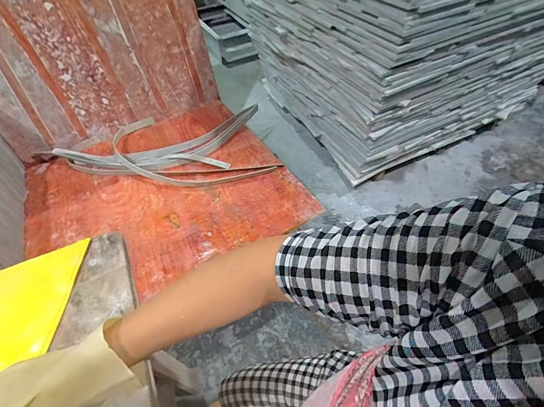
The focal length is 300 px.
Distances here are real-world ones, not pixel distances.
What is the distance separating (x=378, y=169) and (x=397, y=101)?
0.440 metres

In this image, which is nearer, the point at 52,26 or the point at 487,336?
the point at 487,336

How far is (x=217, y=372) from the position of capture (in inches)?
39.58

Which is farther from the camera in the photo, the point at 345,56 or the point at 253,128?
the point at 253,128

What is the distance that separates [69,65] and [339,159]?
4.184 feet

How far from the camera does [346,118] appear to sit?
125.9 centimetres

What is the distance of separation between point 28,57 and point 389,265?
1607mm

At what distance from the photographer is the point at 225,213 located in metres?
1.134

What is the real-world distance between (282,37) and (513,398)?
4.956ft

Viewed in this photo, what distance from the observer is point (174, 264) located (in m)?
1.000

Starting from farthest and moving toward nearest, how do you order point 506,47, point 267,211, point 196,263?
point 506,47, point 267,211, point 196,263

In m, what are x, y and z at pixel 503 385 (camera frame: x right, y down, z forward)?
(0.127, 0.100, 0.164)

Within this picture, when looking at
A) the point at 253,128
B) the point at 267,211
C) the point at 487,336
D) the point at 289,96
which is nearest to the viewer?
the point at 487,336

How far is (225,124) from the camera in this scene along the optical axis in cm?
142.4

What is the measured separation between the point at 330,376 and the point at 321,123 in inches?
48.12

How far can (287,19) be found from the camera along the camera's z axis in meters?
1.250

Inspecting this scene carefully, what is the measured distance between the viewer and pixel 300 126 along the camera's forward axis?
1773 millimetres

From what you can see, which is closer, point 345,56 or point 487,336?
point 487,336

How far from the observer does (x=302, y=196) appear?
1.156 m

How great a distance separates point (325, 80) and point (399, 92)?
351 millimetres

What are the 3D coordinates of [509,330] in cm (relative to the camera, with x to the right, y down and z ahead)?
(12.8, 6.9, 16.0)

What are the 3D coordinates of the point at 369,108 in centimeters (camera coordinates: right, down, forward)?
(35.8, -35.0, 109.5)

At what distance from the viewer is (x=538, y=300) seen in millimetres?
156
